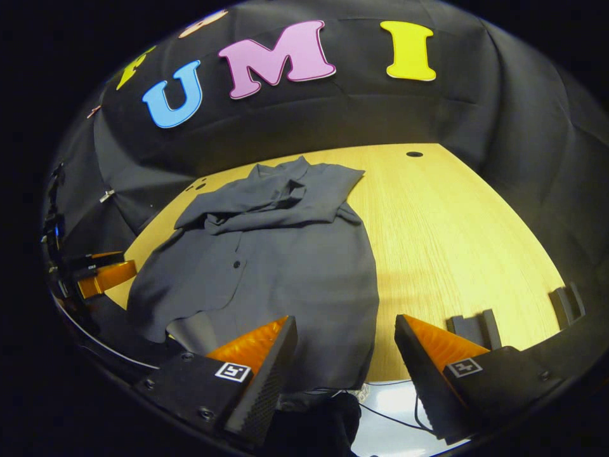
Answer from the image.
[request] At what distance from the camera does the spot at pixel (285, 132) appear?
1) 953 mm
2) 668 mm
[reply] 2)
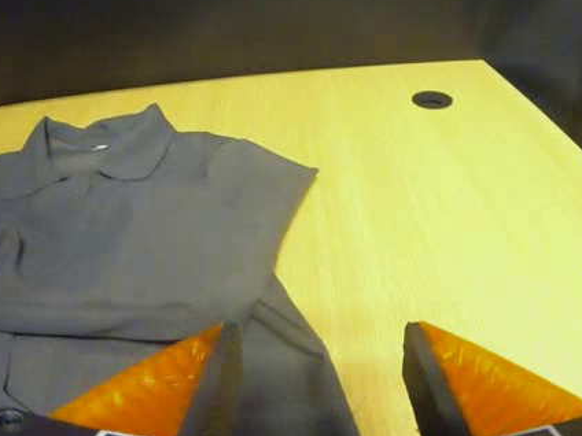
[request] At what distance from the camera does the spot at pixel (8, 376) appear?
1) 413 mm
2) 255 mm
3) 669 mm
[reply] 2)
